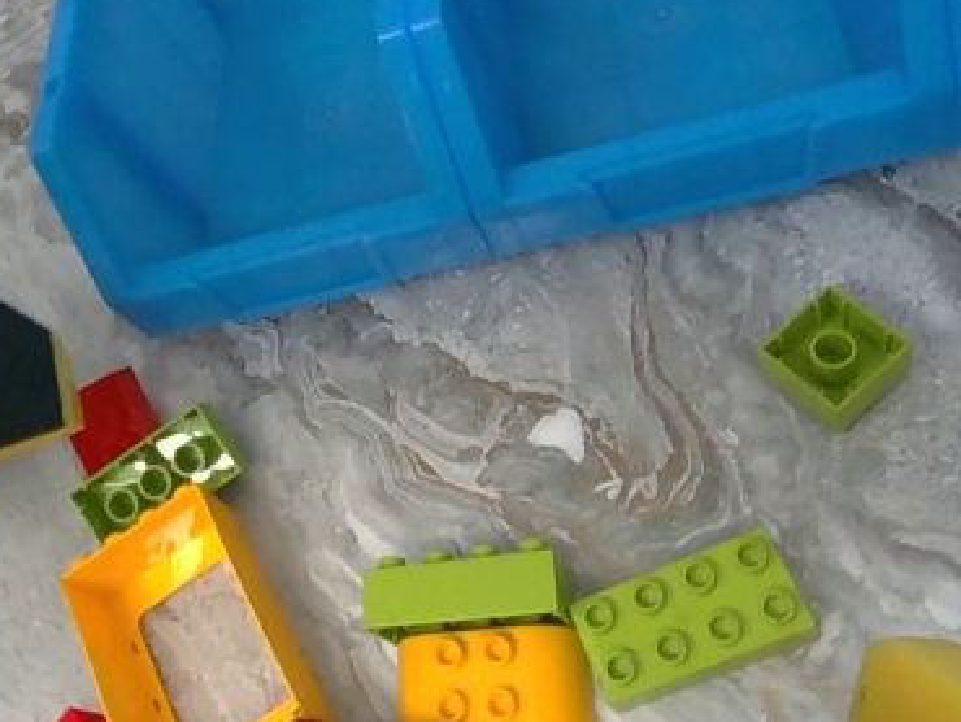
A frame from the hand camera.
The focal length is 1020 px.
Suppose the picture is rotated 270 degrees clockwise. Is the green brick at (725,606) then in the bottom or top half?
top
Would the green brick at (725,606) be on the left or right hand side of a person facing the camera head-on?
left
